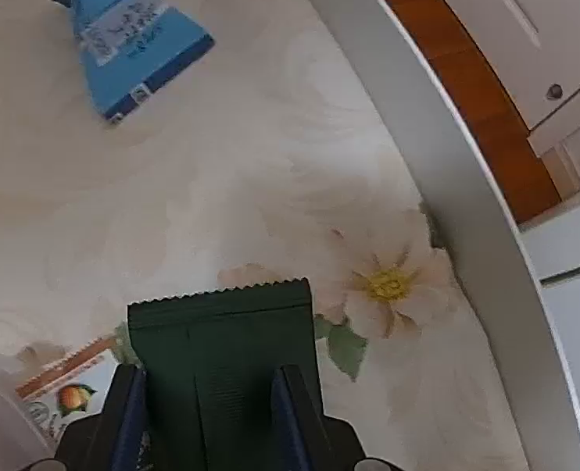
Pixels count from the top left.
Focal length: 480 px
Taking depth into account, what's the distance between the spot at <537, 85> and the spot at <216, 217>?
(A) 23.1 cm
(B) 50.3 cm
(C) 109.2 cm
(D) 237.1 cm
(C) 109.2 cm
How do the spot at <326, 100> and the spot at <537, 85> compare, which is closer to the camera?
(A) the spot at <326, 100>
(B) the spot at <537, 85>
(A) the spot at <326, 100>
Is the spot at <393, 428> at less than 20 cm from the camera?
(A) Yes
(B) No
(A) Yes
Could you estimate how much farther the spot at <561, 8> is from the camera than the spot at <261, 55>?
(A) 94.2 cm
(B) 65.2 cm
(B) 65.2 cm
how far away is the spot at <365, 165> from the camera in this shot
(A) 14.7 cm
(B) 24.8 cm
(A) 14.7 cm
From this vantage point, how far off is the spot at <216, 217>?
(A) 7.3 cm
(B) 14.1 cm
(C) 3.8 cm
(B) 14.1 cm
